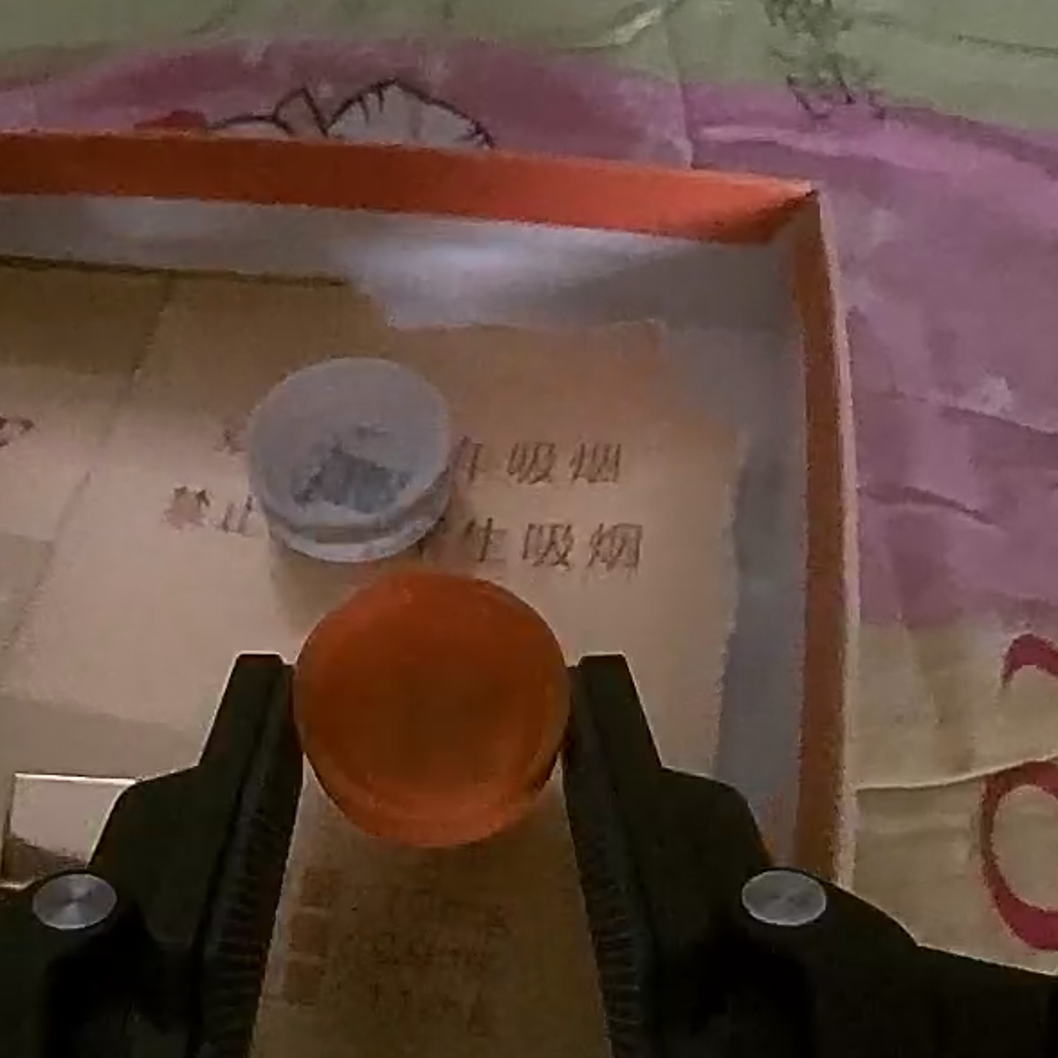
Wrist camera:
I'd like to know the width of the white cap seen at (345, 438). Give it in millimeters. 30 millimeters
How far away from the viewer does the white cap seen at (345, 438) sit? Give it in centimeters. 16.4 centimeters
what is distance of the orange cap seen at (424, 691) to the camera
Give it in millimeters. 119 millimeters
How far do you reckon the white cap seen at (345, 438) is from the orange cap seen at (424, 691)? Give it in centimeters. 5.4 centimeters
